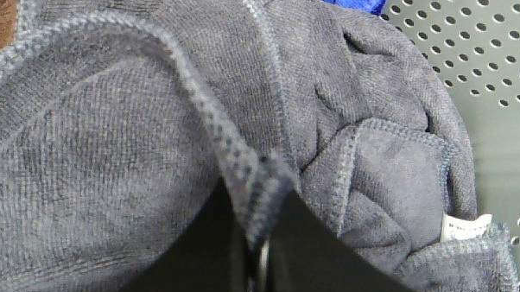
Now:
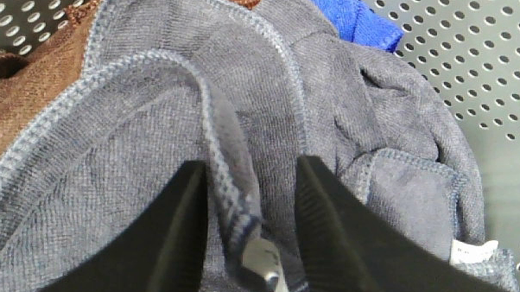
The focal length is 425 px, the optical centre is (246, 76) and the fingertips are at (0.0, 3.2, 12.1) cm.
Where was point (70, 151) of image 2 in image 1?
[5, 130]
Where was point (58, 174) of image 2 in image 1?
out of view
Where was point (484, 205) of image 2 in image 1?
[475, 176]
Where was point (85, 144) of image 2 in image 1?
[22, 121]
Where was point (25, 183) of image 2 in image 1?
out of view
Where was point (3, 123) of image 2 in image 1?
out of view
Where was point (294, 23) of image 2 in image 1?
out of view
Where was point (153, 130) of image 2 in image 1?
[99, 105]
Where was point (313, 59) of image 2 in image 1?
[290, 20]
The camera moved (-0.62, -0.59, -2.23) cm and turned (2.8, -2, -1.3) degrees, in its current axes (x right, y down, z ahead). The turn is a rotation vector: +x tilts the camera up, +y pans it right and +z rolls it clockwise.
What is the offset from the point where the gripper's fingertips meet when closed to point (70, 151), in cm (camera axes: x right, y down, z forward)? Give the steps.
Same point in image 1: (5, 130)
Lens distortion: small
With the camera's turn undone = (5, 130) rotated by (-2.8, 2, 1.3) degrees = (21, 145)
Shift in x = 21 - 70 = -49 px
Pixels from centre = 21 - 246 = -225 px
Depth = (focal length × move right - pixels from centre × move ahead) / shift = (425 × (-0.62) - (-225) × (-2.23)) / (-49) = (-263.5 - 501.75) / (-49) = -765.25 / (-49) = 15.6 cm
Right of the camera = (x - centre x) × depth / focal length = (70 - 246) × 15.6 / 425 = -6.5 cm
Down from the camera = (y - centre y) × depth / focal length = (151 - 76) × 15.6 / 425 = 2.8 cm
From the fingertips = (right, down, depth) - fingertips = (-6.5, 2.8, 15.6) - (0.0, 3.2, 12.1) = (-6.5, -0.4, 3.5) cm
Would closing now pinch that exact spot? no
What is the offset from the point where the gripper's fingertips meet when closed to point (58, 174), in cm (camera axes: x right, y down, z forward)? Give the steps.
Same point in image 1: out of view, so can't triangulate
Depth ≈ 15.7 cm
Right of the camera = (x - centre x) × depth / focal length = (58 - 246) × 15.7 / 425 = -6.9 cm
Down from the camera = (y - centre y) × depth / focal length = (174 - 76) × 15.7 / 425 = 3.6 cm
From the fingertips = (right, down, depth) - fingertips = (-6.9, 3.6, 15.7) - (0.0, 3.2, 12.1) = (-6.9, 0.4, 3.6) cm
Would closing now pinch that exact spot? no
